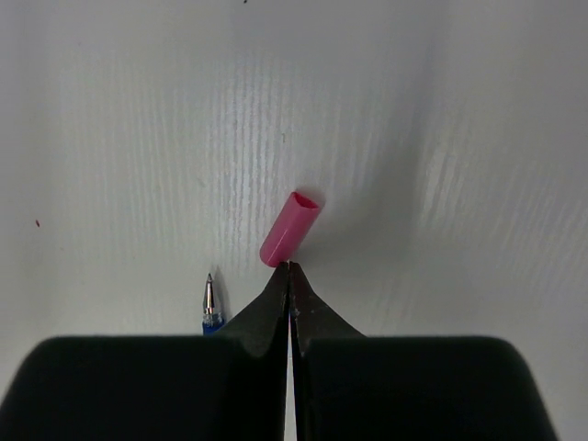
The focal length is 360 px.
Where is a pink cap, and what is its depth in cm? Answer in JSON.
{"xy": [299, 213], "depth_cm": 14.0}
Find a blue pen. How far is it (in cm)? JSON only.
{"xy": [213, 321], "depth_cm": 16.7}
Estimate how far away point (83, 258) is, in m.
0.180
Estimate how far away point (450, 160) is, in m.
0.128
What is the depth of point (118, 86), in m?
0.147
